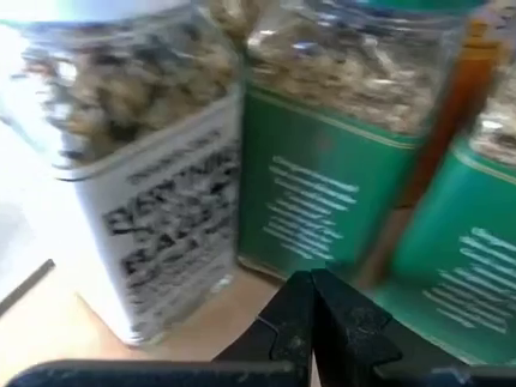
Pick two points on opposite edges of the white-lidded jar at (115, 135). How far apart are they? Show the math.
Physical size ≈ 3.9 cm
Opposite edges: (48, 169), (239, 74)
Apparent size = √((239 - 48)² + (169 - 74)²) = 213 px
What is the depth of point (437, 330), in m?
0.111
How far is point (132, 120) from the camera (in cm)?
6.3
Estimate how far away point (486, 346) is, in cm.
10.6
